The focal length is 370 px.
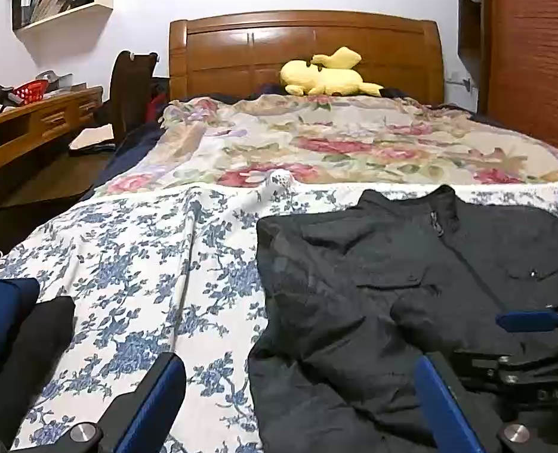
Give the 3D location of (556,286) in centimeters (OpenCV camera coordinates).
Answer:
(33.5, 6.4, 34.9)

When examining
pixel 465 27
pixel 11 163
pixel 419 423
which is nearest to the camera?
pixel 419 423

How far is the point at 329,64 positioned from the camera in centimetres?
161.7

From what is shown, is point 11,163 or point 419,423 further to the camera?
point 11,163

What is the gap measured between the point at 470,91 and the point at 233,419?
2.160m

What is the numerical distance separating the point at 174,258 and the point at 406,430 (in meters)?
0.338

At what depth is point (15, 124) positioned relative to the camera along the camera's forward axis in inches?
41.04

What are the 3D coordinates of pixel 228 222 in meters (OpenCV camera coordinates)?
(-0.072, -0.006, 0.520)

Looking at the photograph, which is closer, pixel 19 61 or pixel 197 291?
pixel 197 291

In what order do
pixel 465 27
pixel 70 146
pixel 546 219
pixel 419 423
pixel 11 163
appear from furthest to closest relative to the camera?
pixel 465 27, pixel 70 146, pixel 11 163, pixel 546 219, pixel 419 423

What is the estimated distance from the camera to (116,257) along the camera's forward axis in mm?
458

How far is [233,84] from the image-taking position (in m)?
1.727

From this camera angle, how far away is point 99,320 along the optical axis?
34.4 centimetres

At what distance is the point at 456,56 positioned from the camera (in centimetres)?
178.6

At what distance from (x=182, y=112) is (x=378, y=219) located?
114.8 centimetres

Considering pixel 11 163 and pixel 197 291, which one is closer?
pixel 197 291

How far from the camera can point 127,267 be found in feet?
1.428

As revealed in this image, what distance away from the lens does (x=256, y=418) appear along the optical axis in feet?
0.750

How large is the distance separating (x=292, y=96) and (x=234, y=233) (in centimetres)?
115.7

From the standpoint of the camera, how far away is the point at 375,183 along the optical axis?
2.234 ft

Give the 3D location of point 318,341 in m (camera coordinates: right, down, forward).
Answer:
(0.031, 0.092, 0.284)

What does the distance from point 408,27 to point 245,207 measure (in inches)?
67.97

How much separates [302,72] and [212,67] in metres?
0.464
